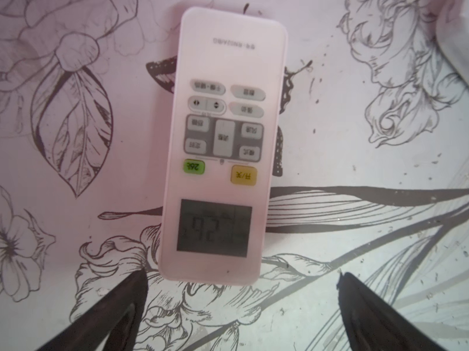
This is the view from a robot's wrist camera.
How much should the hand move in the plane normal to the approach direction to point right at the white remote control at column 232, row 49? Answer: left 0.1 inches and up 3.7 inches
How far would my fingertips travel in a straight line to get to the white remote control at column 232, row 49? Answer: 4.3 inches
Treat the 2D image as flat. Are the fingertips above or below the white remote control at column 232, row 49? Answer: below
